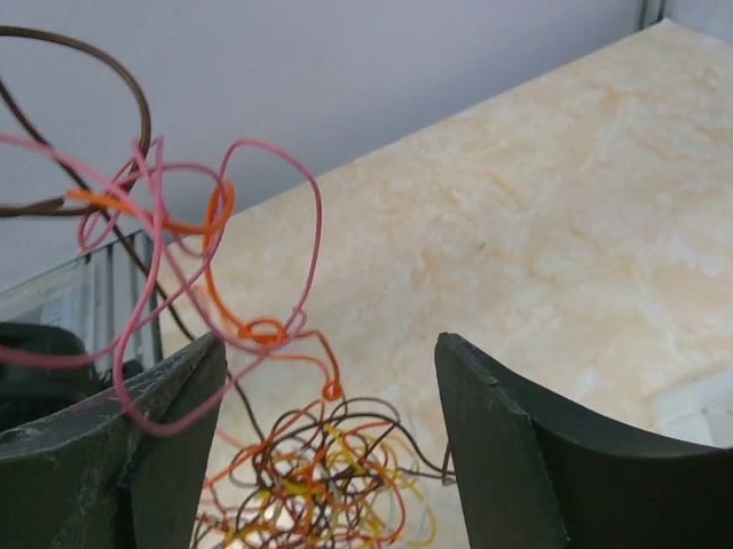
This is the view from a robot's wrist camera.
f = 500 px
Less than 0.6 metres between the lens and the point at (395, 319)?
Yep
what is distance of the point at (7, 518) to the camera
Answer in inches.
2.0 inches
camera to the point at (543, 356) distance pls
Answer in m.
0.375 metres
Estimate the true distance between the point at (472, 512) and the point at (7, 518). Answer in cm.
9.3 centimetres
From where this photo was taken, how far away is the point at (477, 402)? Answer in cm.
11.0 centimetres
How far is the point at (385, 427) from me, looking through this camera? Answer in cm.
36.7 centimetres
